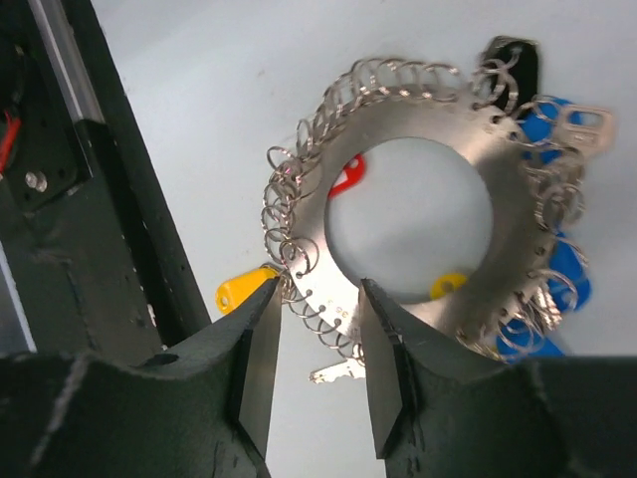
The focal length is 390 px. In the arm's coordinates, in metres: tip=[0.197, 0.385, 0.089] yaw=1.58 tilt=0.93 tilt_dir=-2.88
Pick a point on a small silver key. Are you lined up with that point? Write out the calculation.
Small silver key: pixel (350, 367)
Where the gripper would land, going straight down: (365, 269)
Gap right in the image ≈ -0.011 m
Gap up in the image ≈ -0.059 m
Image right, in the arm's axes = (cos(yaw), sin(yaw)) = (cos(1.58), sin(1.58)) = (-0.009, 1.000)
Image up, in the arm's axes = (-sin(yaw), cos(yaw)) = (-1.000, -0.009)
Move = gap right · image right + gap up · image up = -0.011 · (-0.009, 1.000) + (-0.059) · (-1.000, -0.009) = (0.059, -0.010) m
Target = tip + move = (0.197, 0.385) + (0.059, -0.010) = (0.256, 0.375) m
Distance to move = √(0.059² + (-0.010)²) = 0.060 m
Lined up (within 0.02 m)? 0.060 ≥ 0.02, so no
